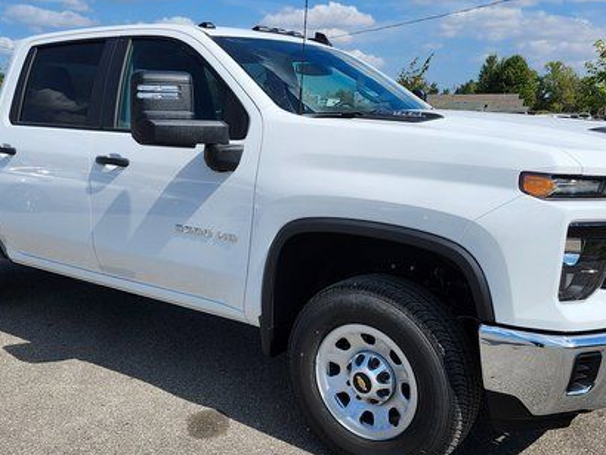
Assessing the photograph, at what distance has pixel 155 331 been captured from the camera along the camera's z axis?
475cm

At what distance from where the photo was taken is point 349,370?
2.99 meters

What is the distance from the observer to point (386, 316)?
276 cm

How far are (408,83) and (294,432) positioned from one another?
16.4 meters

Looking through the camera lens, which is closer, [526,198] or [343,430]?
[526,198]

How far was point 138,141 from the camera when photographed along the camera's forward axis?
9.89ft

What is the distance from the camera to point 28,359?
13.8 ft

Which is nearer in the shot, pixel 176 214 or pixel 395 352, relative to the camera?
pixel 395 352

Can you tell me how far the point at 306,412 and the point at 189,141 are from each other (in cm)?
135

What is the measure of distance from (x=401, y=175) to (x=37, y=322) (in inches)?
131

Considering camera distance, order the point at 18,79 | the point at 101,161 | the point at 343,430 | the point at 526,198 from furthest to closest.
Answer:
the point at 18,79 > the point at 101,161 > the point at 343,430 > the point at 526,198

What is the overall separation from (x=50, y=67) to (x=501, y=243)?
3.07m

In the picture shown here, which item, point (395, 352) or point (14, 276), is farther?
point (14, 276)

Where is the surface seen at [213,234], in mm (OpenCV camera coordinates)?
(-435, 33, 3270)

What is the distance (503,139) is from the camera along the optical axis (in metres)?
2.58

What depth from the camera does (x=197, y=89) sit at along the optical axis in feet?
11.4

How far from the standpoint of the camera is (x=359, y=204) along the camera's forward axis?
9.13 ft

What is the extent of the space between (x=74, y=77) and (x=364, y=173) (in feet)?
7.08

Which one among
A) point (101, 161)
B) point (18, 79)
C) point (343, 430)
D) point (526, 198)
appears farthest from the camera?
point (18, 79)

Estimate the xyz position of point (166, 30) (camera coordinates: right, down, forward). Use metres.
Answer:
(-0.74, -1.06, 3.66)

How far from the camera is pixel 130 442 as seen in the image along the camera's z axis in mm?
3197

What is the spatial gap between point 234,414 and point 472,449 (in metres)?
1.21

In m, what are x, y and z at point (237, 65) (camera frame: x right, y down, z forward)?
(-0.32, -0.79, 3.33)
